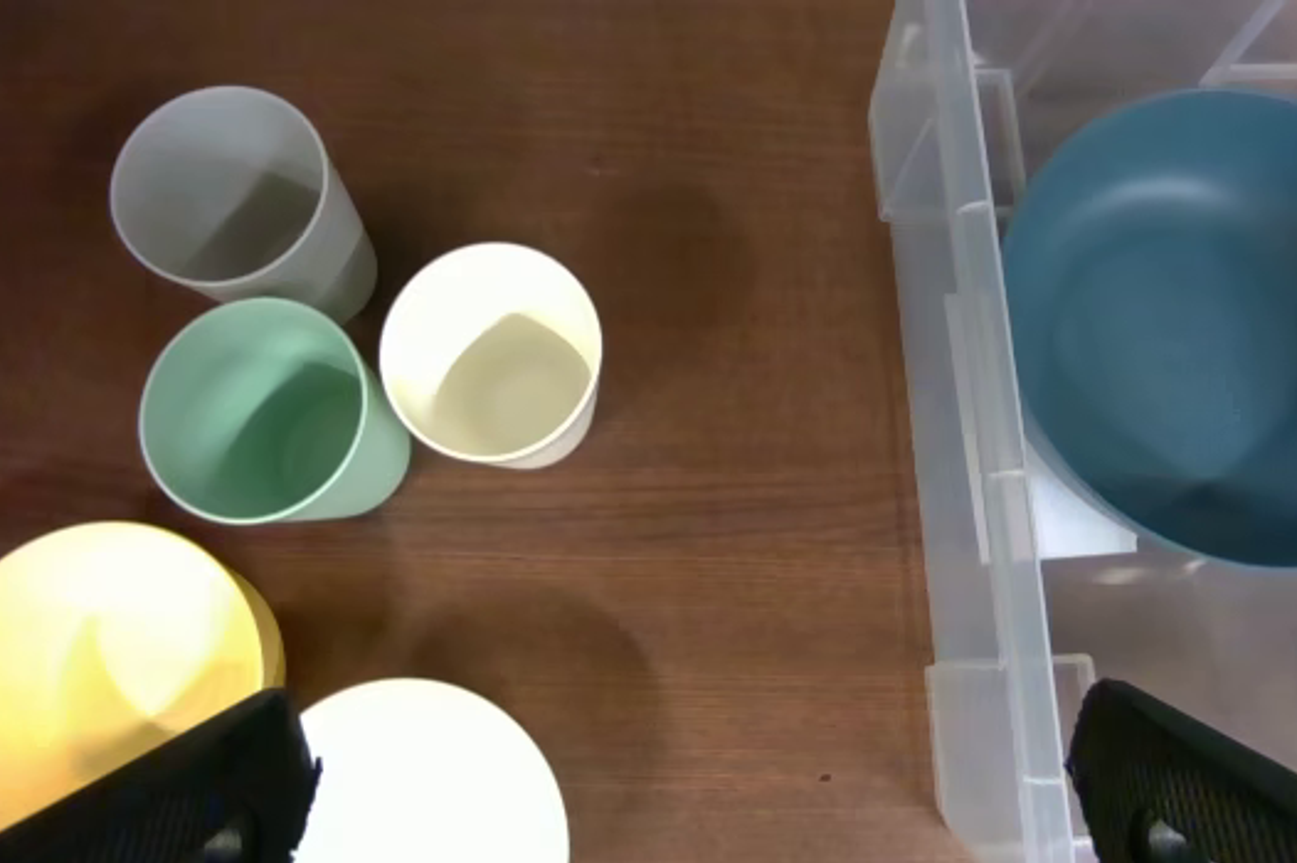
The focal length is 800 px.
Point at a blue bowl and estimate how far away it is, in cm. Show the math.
Position in the image: (1248, 282)
Edges: (1245, 94), (1245, 563)
Size in the image = 563 - 94 = 469 px
True size ≈ 20.4 cm
Depth = focal length × true size / size in the image = 800 × 20.4 / 469 = 34.8 cm
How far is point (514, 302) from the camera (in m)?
0.320
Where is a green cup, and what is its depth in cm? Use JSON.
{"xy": [272, 435], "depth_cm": 33.4}
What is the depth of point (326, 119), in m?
0.383
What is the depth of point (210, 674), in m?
0.327
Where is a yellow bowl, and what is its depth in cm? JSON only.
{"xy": [109, 637], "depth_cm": 32.7}
